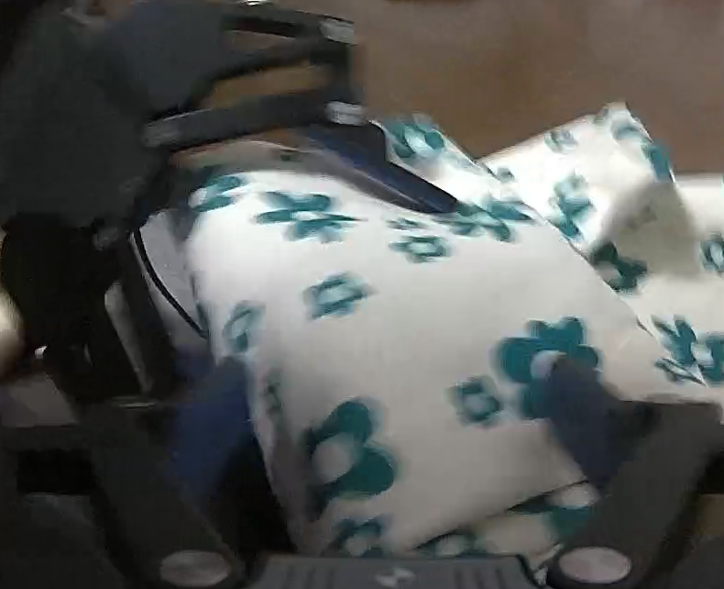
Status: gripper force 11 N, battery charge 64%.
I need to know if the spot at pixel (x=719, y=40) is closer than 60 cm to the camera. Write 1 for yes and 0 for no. 1
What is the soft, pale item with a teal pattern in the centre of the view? It is a piece of fabric printed with flowers.
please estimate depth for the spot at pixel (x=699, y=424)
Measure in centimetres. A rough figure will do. about 8 cm
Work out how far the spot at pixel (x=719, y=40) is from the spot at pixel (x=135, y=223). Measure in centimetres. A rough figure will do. about 48 cm
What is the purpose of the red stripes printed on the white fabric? The fabric has teal flowers, not red stripes.
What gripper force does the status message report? The reported gripper force is 11 N.
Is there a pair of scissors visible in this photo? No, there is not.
